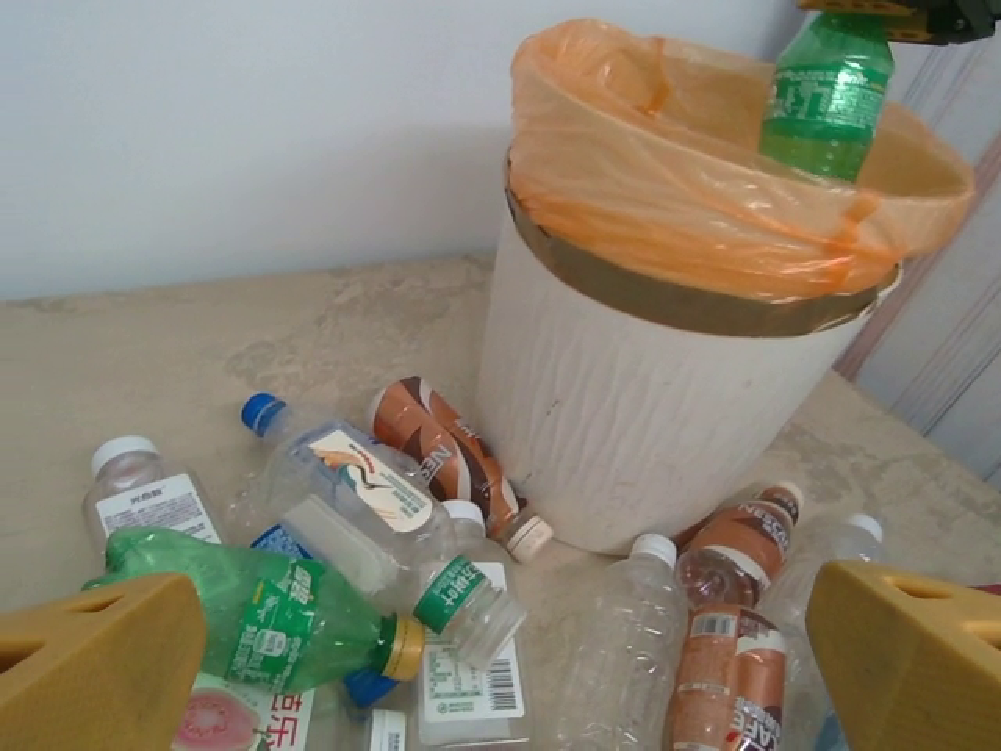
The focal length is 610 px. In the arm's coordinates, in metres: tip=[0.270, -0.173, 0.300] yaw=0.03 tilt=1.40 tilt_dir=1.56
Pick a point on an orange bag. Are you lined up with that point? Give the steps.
Orange bag: pixel (637, 165)
Where the gripper would land if lowered vertically: below the picture
Error right in the picture ≈ 0.063 m
Error up in the picture ≈ 0.228 m
Picture right, in the arm's axes = (cos(yaw), sin(yaw)) = (cos(0.03), sin(0.03)) = (1.000, 0.030)
Picture up, in the arm's axes = (-sin(yaw), cos(yaw)) = (-0.030, 1.000)
Move = error right × picture right + error up × picture up = 0.063 × (1.000, 0.030) + 0.228 × (-0.030, 1.000) = (0.056, 0.230) m
Goal = tip + move = (0.270, -0.173) + (0.056, 0.230) = (0.326, 0.057) m
Length of the move = √(0.056² + 0.230²) = 0.237 m
Lined up (within 0.02 m)? 0.237 ≥ 0.02, so no
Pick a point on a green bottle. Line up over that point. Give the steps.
Green bottle: pixel (835, 69)
Where the gripper would land if lowered vertically: below the picture
Error right in the picture ≈ 0.168 m
Error up in the picture ≈ 0.294 m
Picture right, in the arm's axes = (cos(yaw), sin(yaw)) = (cos(0.03), sin(0.03)) = (1.000, 0.030)
Picture up, in the arm's axes = (-sin(yaw), cos(yaw)) = (-0.030, 1.000)
Move = error right × picture right + error up × picture up = 0.168 × (1.000, 0.030) + 0.294 × (-0.030, 1.000) = (0.159, 0.299) m
Goal = tip + move = (0.270, -0.173) + (0.159, 0.299) = (0.429, 0.126) m
Length of the move = √(0.159² + 0.299²) = 0.339 m
Lined up before the move (within 0.02 m)? 0.339 ≥ 0.02, so no
